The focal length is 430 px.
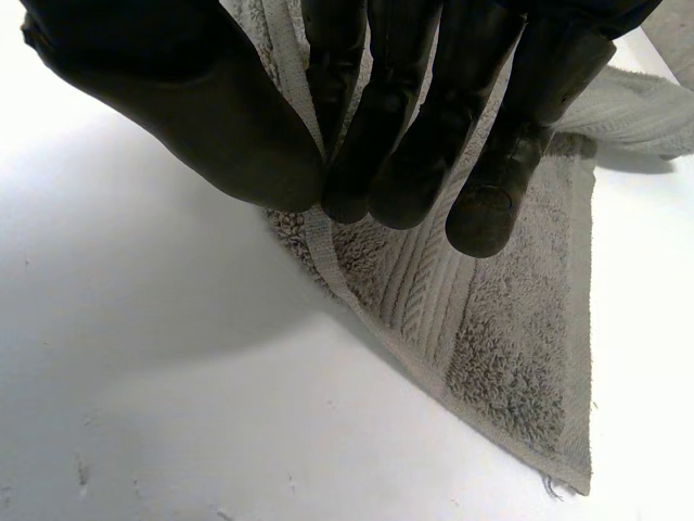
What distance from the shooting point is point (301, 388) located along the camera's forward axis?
0.480 ft

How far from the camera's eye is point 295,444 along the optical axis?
13.9cm

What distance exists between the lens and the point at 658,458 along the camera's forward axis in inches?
7.65

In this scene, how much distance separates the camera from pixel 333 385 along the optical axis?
151mm

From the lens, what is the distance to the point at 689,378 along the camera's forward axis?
23.2 centimetres

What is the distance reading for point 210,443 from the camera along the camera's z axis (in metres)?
0.130
